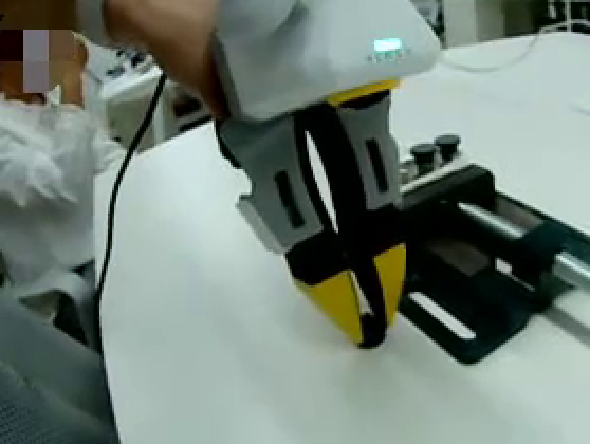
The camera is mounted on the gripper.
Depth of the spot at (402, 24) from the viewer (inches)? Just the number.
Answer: 5.5
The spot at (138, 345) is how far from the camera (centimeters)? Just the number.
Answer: 29.2
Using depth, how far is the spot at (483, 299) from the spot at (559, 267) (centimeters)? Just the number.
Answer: 4.5
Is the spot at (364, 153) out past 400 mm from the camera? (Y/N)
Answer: N
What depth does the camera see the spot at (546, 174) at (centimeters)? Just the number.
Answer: 35.3
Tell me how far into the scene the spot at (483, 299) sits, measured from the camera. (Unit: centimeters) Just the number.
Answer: 21.9
